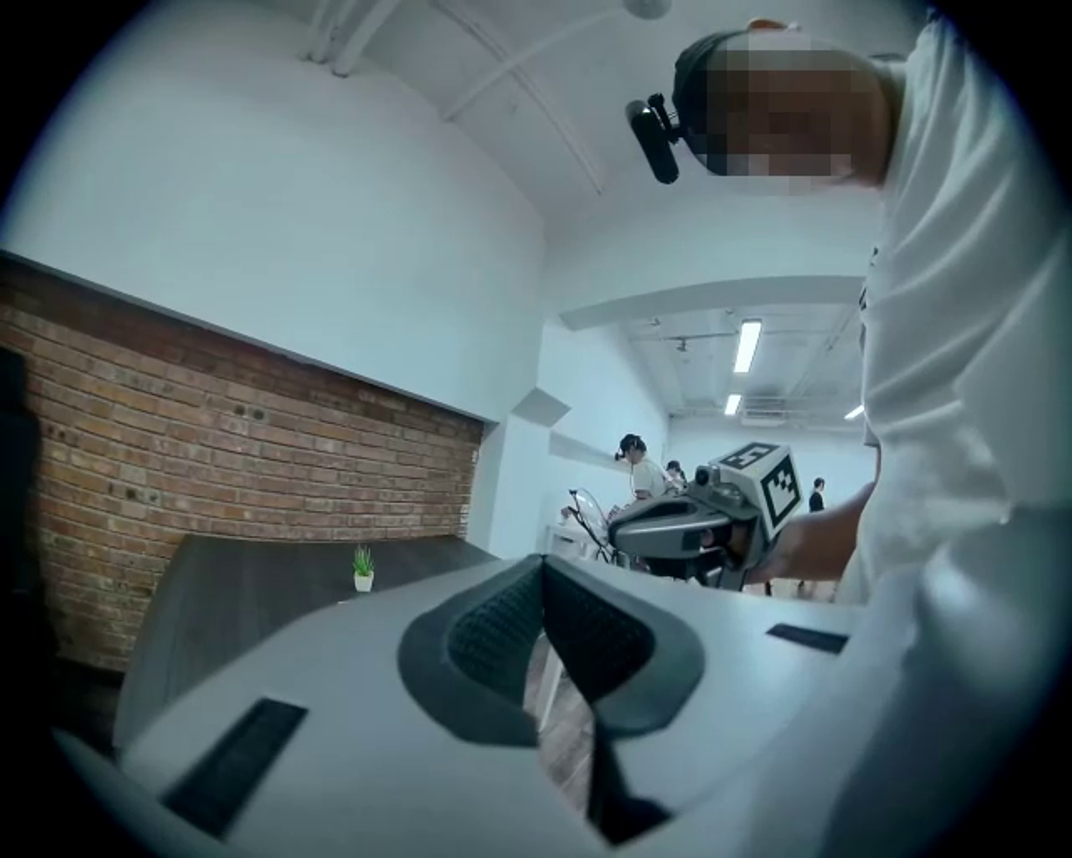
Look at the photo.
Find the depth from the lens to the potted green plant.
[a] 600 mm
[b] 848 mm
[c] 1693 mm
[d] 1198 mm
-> a
